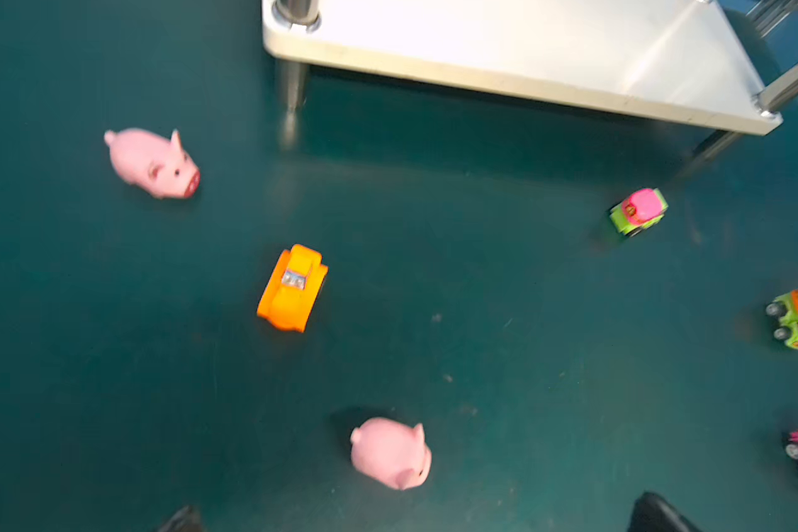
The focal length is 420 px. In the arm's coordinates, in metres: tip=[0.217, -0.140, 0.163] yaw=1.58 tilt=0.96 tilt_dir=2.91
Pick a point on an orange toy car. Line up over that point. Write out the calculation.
Orange toy car: pixel (286, 303)
Going straight down, the gripper lands at: (313, 512)
Error right in the picture ≈ -0.028 m
Error up in the picture ≈ 0.097 m
Picture right, in the arm's axes = (cos(yaw), sin(yaw)) = (cos(1.58), sin(1.58)) = (-0.009, 1.000)
Picture up, in the arm's axes = (-sin(yaw), cos(yaw)) = (-1.000, -0.009)
Move = error right × picture right + error up × picture up = -0.028 × (-0.009, 1.000) + 0.097 × (-1.000, -0.009) = (-0.097, -0.029) m
Target = tip + move = (0.217, -0.140) + (-0.097, -0.029) = (0.120, -0.169) m
Length of the move = √((-0.097)² + (-0.029)²) = 0.101 m
Lined up before the move (within 0.02 m)? 0.101 ≥ 0.02, so no
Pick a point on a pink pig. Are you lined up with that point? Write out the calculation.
Pink pig: pixel (152, 162)
Going straight down, the gripper lands at: (313, 512)
Error right in the picture ≈ -0.111 m
Error up in the picture ≈ 0.168 m
Picture right, in the arm's axes = (cos(yaw), sin(yaw)) = (cos(1.58), sin(1.58)) = (-0.009, 1.000)
Picture up, in the arm's axes = (-sin(yaw), cos(yaw)) = (-1.000, -0.009)
Move = error right × picture right + error up × picture up = -0.111 × (-0.009, 1.000) + 0.168 × (-1.000, -0.009) = (-0.167, -0.113) m
Target = tip + move = (0.217, -0.140) + (-0.167, -0.113) = (0.050, -0.253) m
Length of the move = √((-0.167)² + (-0.113)²) = 0.202 m
Lined up (within 0.02 m)? 0.202 ≥ 0.02, so no
